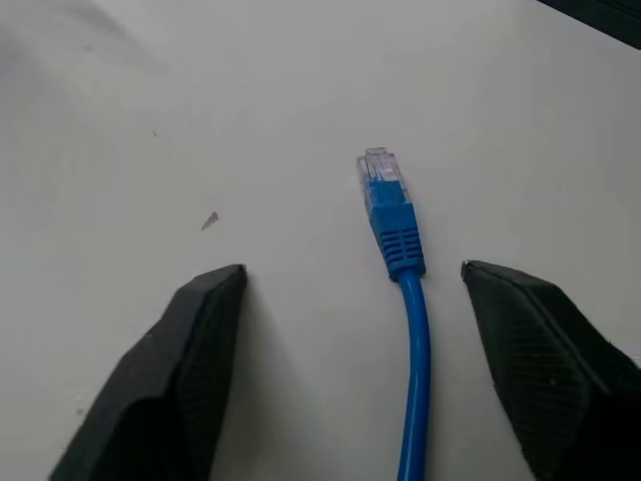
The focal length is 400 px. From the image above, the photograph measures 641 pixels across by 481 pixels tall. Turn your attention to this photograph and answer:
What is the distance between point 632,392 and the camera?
0.055 m

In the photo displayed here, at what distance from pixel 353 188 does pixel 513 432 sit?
0.246 ft

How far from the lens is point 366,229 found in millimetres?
113

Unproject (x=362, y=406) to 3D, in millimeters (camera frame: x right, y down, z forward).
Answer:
(10, 36, 86)

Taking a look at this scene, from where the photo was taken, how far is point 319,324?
0.319ft

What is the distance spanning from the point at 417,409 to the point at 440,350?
1.8 cm

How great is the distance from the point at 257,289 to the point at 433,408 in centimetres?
5.0

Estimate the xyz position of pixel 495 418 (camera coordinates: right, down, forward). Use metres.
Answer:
(0.039, 0.038, 0.084)

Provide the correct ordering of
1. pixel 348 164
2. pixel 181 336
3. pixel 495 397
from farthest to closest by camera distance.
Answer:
pixel 348 164
pixel 495 397
pixel 181 336

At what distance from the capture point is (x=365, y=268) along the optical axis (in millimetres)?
106

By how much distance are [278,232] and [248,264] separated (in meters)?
0.013

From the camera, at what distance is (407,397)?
0.086 m

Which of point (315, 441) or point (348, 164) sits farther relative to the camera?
point (348, 164)

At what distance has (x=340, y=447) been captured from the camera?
8.2cm

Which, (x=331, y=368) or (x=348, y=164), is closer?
(x=331, y=368)

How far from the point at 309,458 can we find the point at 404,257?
5.1 cm

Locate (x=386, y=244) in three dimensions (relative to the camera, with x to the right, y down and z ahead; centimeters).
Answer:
(1.8, 0.1, 10.2)

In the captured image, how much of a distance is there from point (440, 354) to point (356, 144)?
7.3 centimetres

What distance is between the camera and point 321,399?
3.43 inches

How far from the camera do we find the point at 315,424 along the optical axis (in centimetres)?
8.4

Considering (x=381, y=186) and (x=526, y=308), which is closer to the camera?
(x=526, y=308)

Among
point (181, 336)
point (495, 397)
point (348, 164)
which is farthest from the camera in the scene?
point (348, 164)

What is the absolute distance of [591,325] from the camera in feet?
0.216
